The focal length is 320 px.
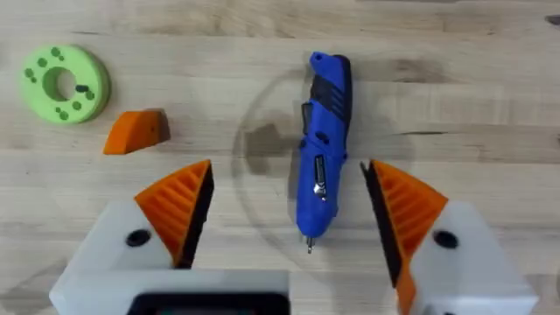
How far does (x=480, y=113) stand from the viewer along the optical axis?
377 mm

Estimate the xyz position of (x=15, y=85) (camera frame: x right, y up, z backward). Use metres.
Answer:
(-0.313, 0.078, -0.373)

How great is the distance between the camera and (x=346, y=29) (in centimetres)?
36.4

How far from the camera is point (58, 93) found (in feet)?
1.22

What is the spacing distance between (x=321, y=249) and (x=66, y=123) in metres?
0.34

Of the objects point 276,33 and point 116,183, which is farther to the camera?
point 116,183

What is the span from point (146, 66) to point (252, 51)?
0.12 m

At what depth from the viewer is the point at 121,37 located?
0.36 m

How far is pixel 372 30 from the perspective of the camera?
0.36 meters

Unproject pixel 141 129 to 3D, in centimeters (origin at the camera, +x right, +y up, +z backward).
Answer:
(-14.7, 2.3, -32.9)

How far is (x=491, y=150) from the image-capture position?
1.255 ft

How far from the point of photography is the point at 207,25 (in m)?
0.36

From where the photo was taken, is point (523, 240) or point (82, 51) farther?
point (523, 240)

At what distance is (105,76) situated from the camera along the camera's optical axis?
365 mm

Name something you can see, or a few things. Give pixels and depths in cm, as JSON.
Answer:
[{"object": "disc", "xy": [65, 83], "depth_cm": 37.1}]

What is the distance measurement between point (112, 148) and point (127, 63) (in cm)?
12.5

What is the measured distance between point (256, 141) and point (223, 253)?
0.486 ft
